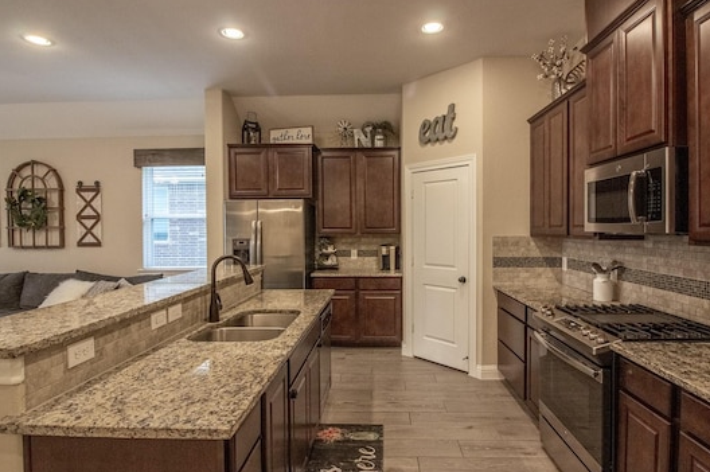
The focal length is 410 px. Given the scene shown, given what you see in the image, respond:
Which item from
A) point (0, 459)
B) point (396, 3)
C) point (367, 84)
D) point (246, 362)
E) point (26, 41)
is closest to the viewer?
point (0, 459)

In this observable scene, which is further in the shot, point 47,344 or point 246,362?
point 246,362

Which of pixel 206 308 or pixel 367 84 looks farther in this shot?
pixel 367 84

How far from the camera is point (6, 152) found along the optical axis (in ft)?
18.8

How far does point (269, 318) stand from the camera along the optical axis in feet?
8.65

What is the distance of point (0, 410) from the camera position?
3.87ft

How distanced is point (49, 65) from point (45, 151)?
83.2 inches

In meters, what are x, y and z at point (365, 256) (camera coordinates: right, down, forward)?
(0.14, 0.26, 5.32)

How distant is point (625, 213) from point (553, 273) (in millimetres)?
1710

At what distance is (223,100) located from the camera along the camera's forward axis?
4775mm

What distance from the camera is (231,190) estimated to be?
4.90 metres

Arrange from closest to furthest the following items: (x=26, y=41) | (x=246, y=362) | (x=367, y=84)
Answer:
(x=246, y=362) → (x=26, y=41) → (x=367, y=84)

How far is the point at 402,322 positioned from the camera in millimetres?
4666

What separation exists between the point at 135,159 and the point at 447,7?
177 inches

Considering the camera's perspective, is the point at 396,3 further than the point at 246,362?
Yes

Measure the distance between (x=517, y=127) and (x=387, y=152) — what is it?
164cm

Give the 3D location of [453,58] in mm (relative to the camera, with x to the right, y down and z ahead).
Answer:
(921, -1642, 3736)

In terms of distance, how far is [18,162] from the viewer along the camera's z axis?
5.73 meters

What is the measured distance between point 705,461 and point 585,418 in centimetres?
71

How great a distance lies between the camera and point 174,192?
561cm

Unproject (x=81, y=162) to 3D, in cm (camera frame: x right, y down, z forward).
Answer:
(-365, -99, 564)

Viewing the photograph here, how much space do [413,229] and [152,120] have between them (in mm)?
3700

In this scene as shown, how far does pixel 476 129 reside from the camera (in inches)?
147
